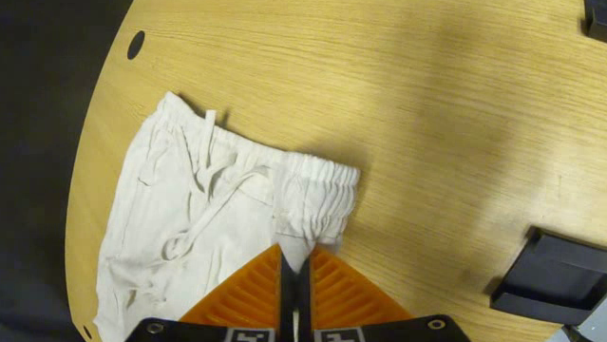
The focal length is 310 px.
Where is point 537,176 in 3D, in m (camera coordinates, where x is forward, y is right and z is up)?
(0.128, 0.125, -0.011)

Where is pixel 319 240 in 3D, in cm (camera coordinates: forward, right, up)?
(15.4, 0.8, -4.1)

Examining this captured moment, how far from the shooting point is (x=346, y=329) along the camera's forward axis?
0.078 metres

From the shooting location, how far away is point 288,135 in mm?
221

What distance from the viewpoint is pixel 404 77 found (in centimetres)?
17.5

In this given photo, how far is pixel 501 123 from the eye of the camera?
14.1 cm

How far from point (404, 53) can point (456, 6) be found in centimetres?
5.5

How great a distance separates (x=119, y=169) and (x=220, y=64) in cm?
24.2

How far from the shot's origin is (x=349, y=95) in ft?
0.645

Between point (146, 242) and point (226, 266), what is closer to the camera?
point (226, 266)

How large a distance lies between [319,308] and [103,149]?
1.563 feet

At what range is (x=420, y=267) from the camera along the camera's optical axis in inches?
6.31

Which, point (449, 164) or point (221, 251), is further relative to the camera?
point (221, 251)

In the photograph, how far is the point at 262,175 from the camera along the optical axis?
0.699ft

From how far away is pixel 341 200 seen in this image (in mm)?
160

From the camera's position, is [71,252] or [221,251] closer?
[221,251]

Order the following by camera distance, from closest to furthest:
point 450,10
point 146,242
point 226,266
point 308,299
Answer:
point 308,299 < point 450,10 < point 226,266 < point 146,242

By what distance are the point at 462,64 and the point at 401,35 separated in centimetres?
4.9

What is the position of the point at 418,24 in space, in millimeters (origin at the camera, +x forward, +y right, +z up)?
(170, 80, 108)

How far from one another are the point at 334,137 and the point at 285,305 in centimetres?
13.2

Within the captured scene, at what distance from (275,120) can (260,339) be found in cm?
18.7

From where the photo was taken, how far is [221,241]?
0.722ft

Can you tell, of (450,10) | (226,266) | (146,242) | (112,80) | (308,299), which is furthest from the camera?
(112,80)
